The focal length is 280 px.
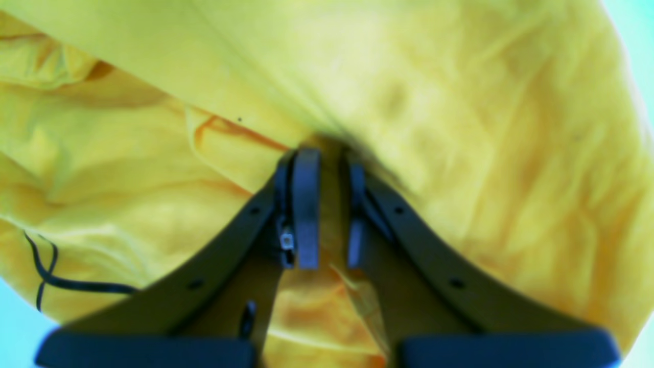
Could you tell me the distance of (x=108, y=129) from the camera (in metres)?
0.12

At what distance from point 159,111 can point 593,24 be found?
171 millimetres

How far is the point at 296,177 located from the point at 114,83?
97 mm

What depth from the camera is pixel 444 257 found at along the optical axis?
0.212 feet

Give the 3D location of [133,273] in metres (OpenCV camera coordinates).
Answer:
(-0.085, 0.039, 0.122)

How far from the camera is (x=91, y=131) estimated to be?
11.6 cm

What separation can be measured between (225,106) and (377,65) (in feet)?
0.20

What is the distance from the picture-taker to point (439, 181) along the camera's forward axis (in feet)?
0.36

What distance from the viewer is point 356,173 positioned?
9.6 centimetres

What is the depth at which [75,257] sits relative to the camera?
12.3 cm

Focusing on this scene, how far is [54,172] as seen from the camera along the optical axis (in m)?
0.12

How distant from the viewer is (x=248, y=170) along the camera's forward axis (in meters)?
0.12

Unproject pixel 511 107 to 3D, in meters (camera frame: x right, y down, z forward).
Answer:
(0.071, -0.030, 0.108)

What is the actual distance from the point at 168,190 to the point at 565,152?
16.0 centimetres

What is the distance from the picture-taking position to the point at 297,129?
11.6 cm

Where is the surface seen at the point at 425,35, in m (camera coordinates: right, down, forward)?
(0.036, -0.055, 0.104)

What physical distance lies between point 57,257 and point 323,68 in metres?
0.14

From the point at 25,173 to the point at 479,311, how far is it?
0.572ft
